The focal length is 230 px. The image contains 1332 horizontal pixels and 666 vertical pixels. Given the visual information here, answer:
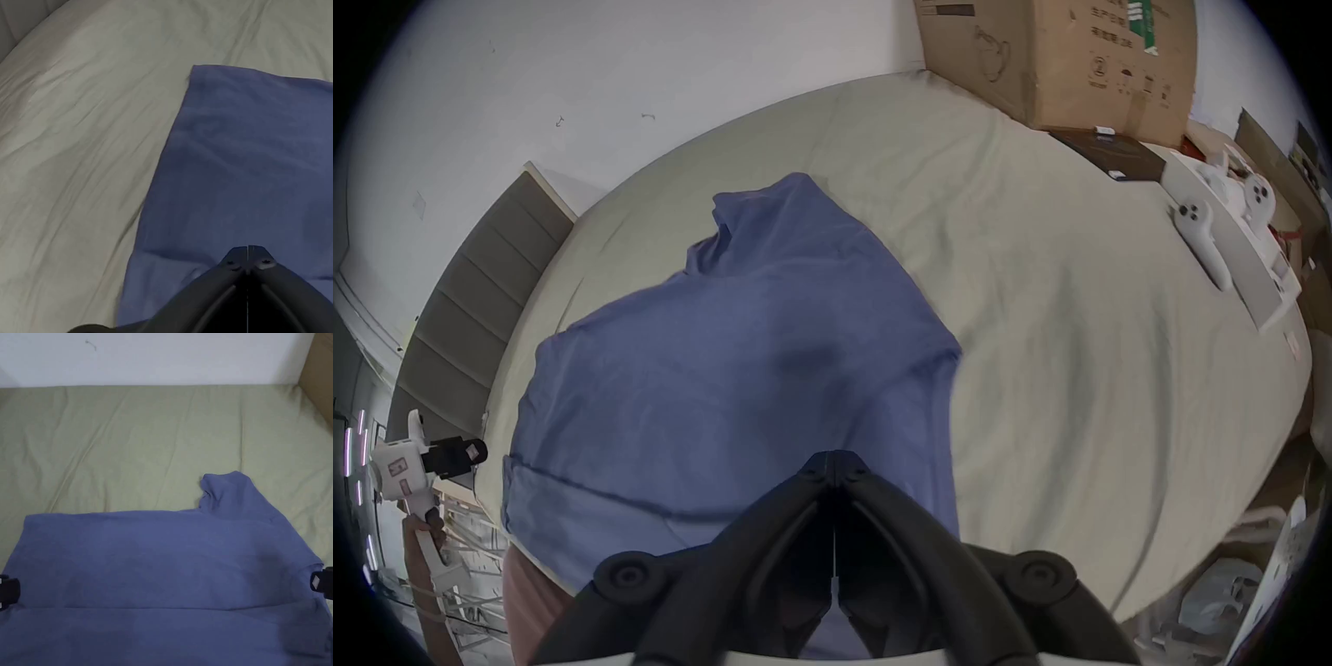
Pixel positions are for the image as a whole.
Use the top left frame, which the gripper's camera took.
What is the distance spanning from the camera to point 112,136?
26.9cm

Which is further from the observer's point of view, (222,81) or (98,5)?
(98,5)

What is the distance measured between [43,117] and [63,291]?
0.742ft

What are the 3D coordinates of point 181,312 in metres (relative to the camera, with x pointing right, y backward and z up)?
(0.001, -0.065, -0.046)

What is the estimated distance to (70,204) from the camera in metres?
0.24

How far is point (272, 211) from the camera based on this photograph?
19.2 cm

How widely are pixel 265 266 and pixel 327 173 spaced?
0.17 meters

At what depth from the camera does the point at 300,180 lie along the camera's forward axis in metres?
0.20

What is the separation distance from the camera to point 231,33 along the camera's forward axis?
0.34 meters

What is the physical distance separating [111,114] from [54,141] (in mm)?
83

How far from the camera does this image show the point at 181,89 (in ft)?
0.94

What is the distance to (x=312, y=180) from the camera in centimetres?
19.6

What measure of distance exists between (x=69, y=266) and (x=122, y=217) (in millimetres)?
74

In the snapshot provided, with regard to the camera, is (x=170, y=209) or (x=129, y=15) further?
(x=129, y=15)

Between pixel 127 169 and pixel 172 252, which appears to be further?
pixel 127 169

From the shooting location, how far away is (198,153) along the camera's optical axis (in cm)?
23.5

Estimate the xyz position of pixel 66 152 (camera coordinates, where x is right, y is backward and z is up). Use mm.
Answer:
(-122, -272, 16)
